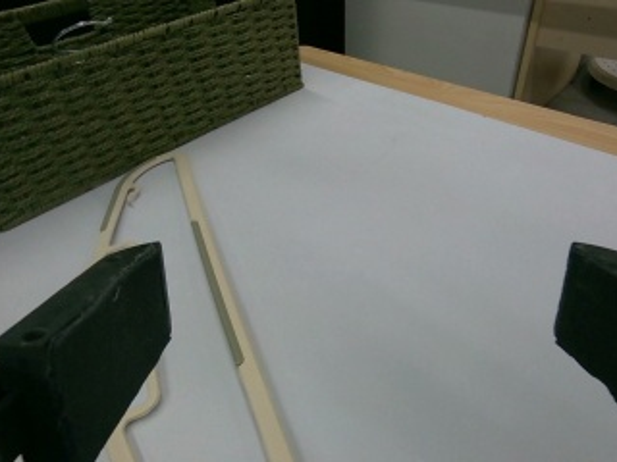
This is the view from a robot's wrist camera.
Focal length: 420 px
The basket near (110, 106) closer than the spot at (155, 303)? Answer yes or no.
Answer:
no
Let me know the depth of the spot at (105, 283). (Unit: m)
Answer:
0.07 m
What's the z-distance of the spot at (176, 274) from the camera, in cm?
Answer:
32 cm
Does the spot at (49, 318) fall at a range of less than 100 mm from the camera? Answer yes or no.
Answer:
yes
